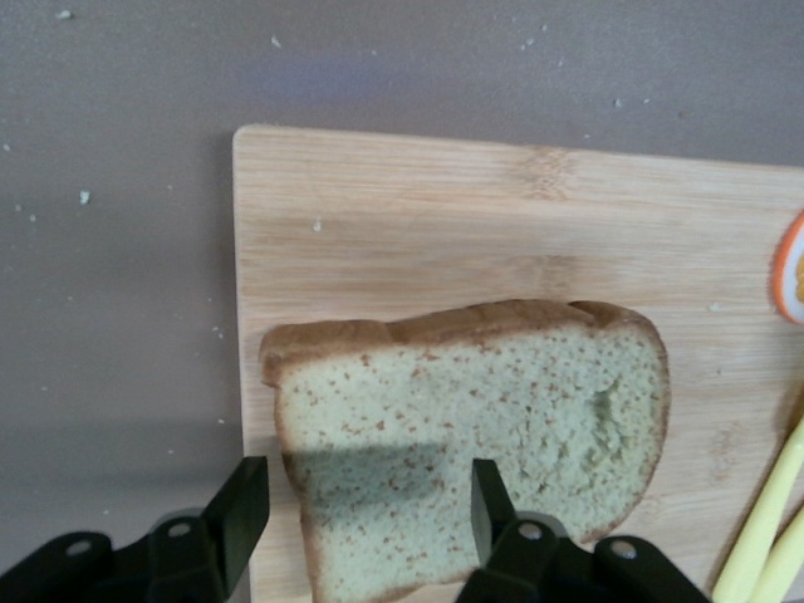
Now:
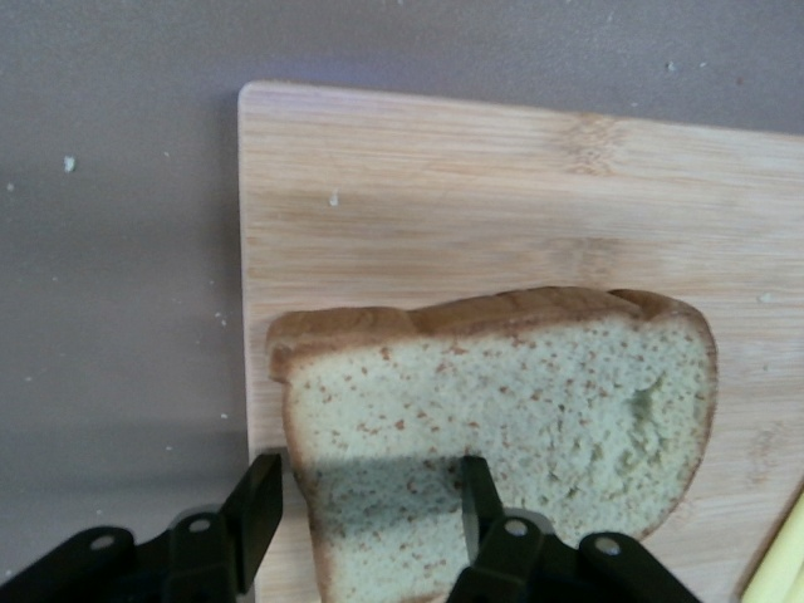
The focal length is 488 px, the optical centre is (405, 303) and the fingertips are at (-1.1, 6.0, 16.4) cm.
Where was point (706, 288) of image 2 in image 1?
[659, 299]
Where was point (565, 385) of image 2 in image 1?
[530, 387]
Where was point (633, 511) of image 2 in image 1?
[600, 505]
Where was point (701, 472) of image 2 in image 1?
[664, 470]
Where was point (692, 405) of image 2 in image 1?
[648, 405]
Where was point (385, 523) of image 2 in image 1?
[369, 517]
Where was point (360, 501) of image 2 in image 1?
[346, 497]
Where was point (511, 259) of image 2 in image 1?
[478, 275]
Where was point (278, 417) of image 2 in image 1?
[270, 420]
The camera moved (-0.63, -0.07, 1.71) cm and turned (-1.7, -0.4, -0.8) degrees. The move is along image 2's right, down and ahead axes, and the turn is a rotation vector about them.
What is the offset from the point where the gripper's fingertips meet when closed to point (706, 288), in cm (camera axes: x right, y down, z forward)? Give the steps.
In image 1: (659, 299)
Lens distortion: small
With the camera's turn undone = (659, 299) rotated by (1.7, 0.4, 0.8) degrees = (664, 288)
Parallax in x = 664 - 706 = -42 px
Pixels from centre = 664 - 405 = 259 px
Depth = (focal length * move right - pixels from centre * move ahead) / parallax = (488 * (-0.63) - 259 * 1.71) / (-42) = (-307.44 - 442.89) / (-42) = -750.33 / (-42) = 17.9 cm
Right of the camera ~ 11.2 cm
Down from the camera ~ -0.6 cm
From the fingertips = (right, down, depth) - fingertips = (11.2, -0.6, 17.9) - (-1.1, 6.0, 16.4) = (12.3, -6.6, 1.5) cm
If I closed now, would that point be between the fingertips? no
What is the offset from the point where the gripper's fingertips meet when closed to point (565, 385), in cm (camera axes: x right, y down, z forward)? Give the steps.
In image 1: (530, 387)
Lens distortion: small
With the camera's turn undone = (530, 387) rotated by (1.7, 0.4, 0.8) degrees = (532, 374)
Parallax in x = 532 - 565 = -33 px
Pixels from centre = 532 - 405 = 127 px
Depth = (focal length * move right - pixels from centre * move ahead) / parallax = (488 * (-0.63) - 127 * 1.71) / (-33) = (-307.44 - 217.17) / (-33) = -524.61 / (-33) = 15.9 cm
Right of the camera = (x - centre x) * depth / focal length = (565 - 405) * 15.9 / 488 = 5.2 cm
Down from the camera = (y - centre y) * depth / focal length = (385 - 303) * 15.9 / 488 = 2.7 cm
From the fingertips = (right, down, depth) - fingertips = (5.2, 2.7, 15.9) - (-1.1, 6.0, 16.4) = (6.3, -3.3, -0.5) cm
If I closed now, would that point be between the fingertips? no
